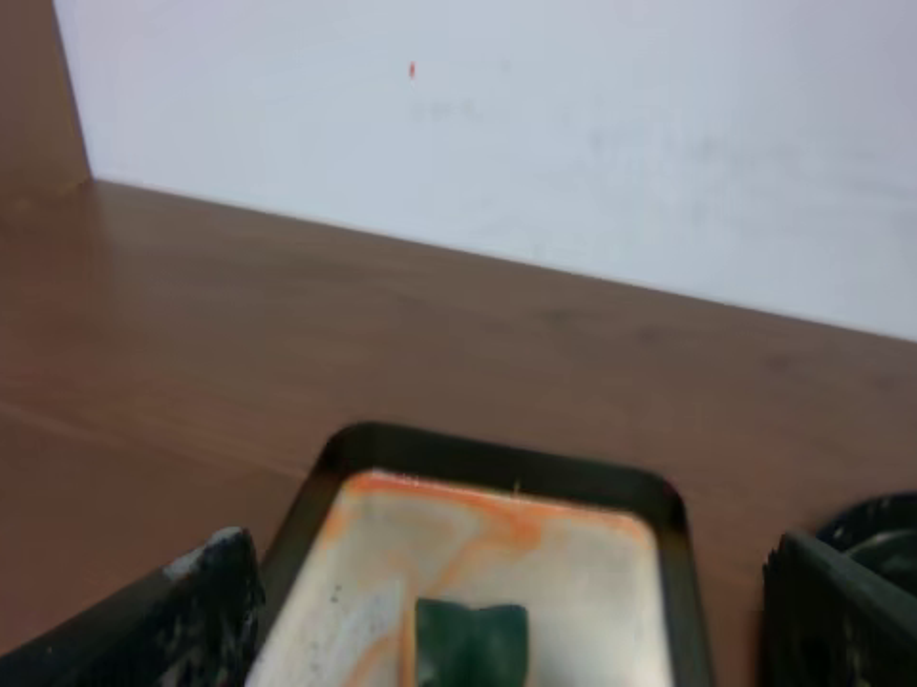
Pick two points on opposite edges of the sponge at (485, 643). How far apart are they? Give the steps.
Real size: about 4.6 cm
Opposite edges: (417, 643), (528, 643)
Size in pixels = 528 - 417 = 111 px
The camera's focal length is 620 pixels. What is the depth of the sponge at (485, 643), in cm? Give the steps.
Depth = focal length * real size / size in pixels = 620 * 4.6 / 111 = 25.7 cm
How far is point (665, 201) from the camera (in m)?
0.57
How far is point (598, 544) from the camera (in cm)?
33.2
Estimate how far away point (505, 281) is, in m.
0.58
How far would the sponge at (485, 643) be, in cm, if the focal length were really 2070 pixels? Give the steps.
Depth = focal length * real size / size in pixels = 2070 * 4.6 / 111 = 85.8 cm
